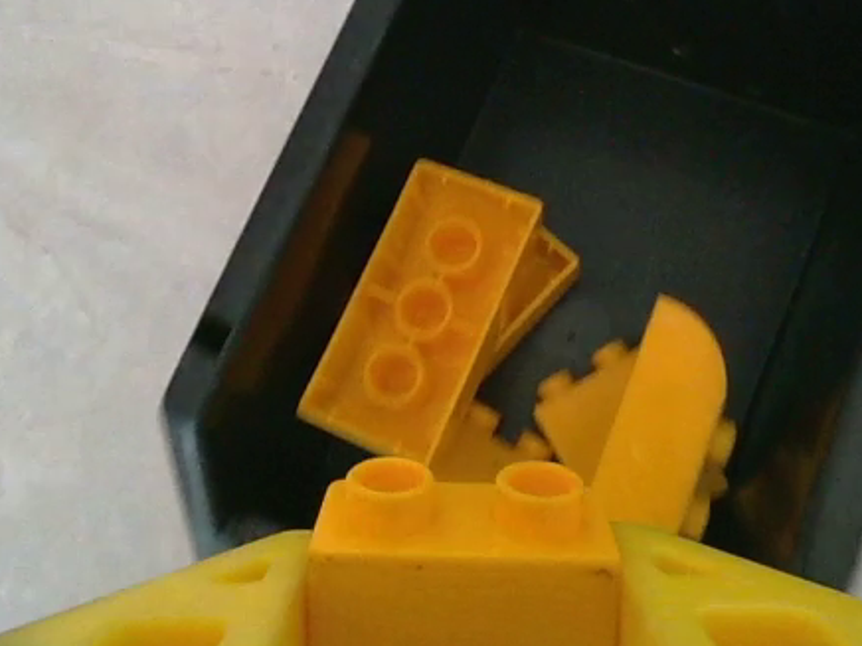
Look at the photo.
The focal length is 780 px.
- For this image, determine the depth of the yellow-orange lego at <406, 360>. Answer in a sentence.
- I'd estimate 17.1 centimeters.
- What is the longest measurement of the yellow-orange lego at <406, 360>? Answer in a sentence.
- I'd say 6.4 centimeters.
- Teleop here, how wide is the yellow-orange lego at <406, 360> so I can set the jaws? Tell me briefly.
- Best guess: 3.2 centimeters.
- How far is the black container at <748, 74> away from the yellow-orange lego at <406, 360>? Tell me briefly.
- Approximately 11.5 centimeters.
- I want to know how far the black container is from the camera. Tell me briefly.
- Around 19.9 centimeters.
